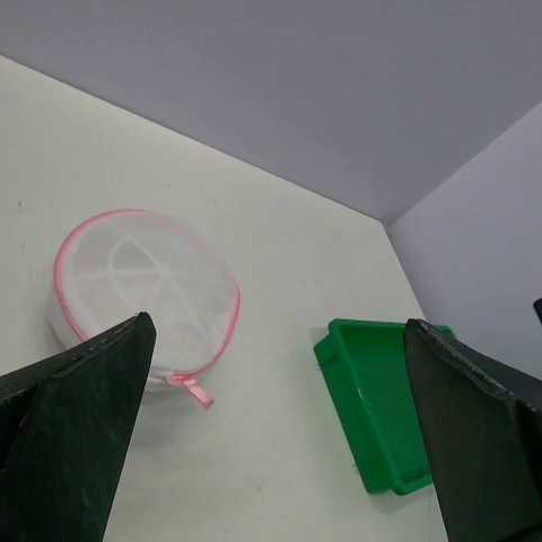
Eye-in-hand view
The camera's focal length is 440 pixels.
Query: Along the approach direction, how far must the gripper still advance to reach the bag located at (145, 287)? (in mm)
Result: approx. 142 millimetres
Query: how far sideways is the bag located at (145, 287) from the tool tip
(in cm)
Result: 12.1 centimetres to the left
